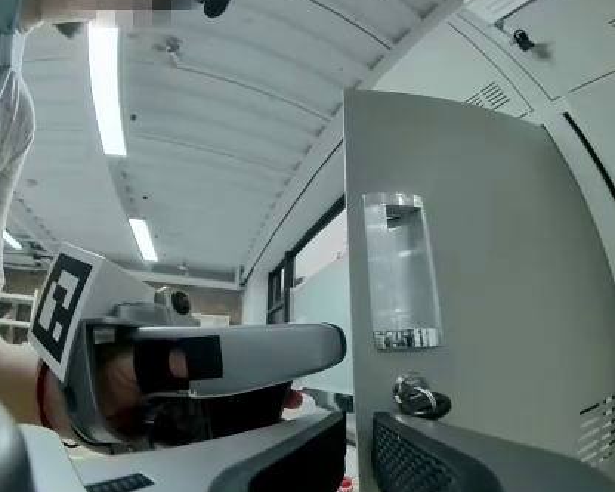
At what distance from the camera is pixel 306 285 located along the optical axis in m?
2.541

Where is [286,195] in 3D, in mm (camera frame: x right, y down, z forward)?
(-233, -536, 2487)

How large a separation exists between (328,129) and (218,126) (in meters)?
0.893

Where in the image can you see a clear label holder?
[401, 269]

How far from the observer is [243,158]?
215.1cm

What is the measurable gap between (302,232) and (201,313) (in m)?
2.586

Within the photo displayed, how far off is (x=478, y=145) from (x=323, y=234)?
2.356 meters

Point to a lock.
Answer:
[419,398]

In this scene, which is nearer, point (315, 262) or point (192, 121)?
point (192, 121)

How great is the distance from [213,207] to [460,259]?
2943mm

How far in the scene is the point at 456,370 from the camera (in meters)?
0.098

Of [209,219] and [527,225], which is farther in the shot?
[209,219]

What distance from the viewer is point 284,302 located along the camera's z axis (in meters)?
3.010

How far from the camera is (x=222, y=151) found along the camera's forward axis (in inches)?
81.40

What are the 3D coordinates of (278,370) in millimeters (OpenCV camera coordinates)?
(-15, 54, 91)

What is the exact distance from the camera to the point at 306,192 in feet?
7.204

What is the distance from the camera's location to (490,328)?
0.104 meters

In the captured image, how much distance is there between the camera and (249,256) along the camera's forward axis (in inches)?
149.39
